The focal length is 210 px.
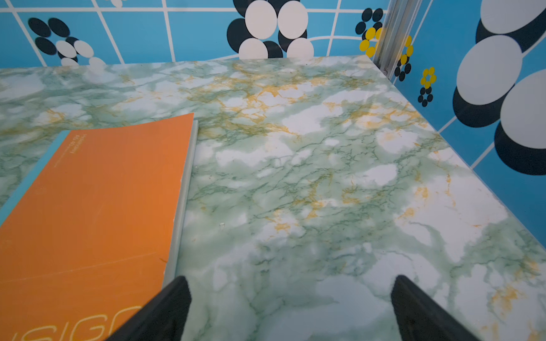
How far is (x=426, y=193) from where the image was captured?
0.212 m

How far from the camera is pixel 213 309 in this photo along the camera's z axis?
0.146m

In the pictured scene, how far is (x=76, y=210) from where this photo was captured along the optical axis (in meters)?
0.187

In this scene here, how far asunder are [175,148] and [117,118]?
0.355 feet

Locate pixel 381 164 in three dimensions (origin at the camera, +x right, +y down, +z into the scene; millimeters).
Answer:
(123, -7, 235)

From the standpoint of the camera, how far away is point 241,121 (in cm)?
27.6

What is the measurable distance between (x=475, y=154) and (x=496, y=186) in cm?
4.6

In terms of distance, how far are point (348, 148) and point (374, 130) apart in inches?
2.14

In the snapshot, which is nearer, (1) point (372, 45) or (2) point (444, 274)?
(2) point (444, 274)

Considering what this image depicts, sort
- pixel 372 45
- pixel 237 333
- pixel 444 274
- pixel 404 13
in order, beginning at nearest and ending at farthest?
pixel 237 333
pixel 444 274
pixel 404 13
pixel 372 45

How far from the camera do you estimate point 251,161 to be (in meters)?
0.232

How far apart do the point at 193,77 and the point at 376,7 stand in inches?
13.94

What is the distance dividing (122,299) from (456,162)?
1.125 ft

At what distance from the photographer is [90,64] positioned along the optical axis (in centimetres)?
38.9

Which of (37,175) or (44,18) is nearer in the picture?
(37,175)

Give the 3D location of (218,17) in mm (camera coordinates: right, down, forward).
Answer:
(-93, -247, 366)

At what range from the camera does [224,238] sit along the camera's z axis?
177mm

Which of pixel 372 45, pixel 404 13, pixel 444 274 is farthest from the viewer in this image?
pixel 372 45

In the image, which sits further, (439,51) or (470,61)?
(439,51)

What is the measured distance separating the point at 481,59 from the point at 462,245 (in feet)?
0.807

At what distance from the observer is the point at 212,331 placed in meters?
0.139

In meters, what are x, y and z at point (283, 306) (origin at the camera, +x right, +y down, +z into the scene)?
(0.008, 0.089, 0.148)

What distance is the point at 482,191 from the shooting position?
214mm
